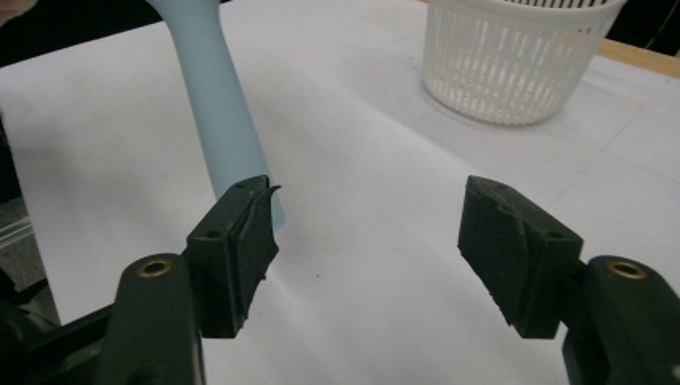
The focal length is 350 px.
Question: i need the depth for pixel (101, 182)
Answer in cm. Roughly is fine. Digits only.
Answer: 26

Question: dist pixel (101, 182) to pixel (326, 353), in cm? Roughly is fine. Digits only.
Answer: 21

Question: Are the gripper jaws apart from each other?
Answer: Yes, they are apart.

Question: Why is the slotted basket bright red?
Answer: The slotted basket is actually white, not red.

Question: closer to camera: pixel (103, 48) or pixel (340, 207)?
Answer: pixel (340, 207)

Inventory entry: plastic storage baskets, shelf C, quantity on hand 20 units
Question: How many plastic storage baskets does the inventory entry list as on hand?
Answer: The entry lists 20 units on hand.

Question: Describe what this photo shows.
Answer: A pair of dark gripper jaws is held open above a white surface. A long light blue object that looks like a handle lies on the left, and a white plastic basket with slotted sides stands at the upper right.

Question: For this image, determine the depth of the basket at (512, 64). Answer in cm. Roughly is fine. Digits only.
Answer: 24

